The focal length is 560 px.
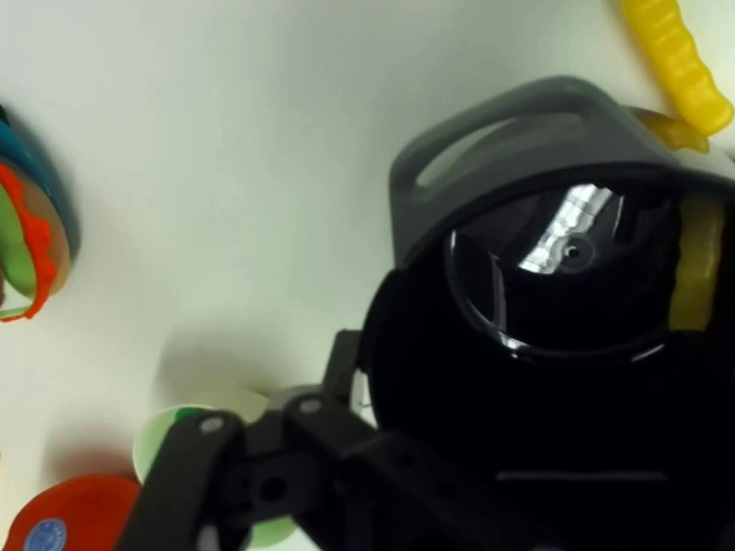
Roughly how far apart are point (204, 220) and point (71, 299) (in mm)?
90

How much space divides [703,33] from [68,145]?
0.778ft

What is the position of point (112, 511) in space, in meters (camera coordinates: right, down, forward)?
(-0.125, 0.116, 0.286)

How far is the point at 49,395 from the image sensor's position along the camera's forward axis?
31.3 centimetres

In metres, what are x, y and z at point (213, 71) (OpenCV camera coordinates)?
(-0.056, -0.075, 0.210)

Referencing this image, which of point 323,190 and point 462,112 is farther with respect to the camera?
point 323,190

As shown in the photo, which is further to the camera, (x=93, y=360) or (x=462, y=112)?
(x=93, y=360)

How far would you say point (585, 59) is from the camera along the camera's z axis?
17.4cm

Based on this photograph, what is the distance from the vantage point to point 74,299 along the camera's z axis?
0.908ft

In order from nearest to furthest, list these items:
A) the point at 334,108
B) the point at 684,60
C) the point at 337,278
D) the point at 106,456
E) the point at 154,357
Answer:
1. the point at 684,60
2. the point at 334,108
3. the point at 337,278
4. the point at 154,357
5. the point at 106,456

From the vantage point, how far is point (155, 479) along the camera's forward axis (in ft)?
0.315

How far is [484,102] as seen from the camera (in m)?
0.182

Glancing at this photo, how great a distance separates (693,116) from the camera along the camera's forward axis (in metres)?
0.164

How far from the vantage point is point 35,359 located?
30.3 cm

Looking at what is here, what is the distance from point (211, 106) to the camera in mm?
216

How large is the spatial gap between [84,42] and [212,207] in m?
0.075
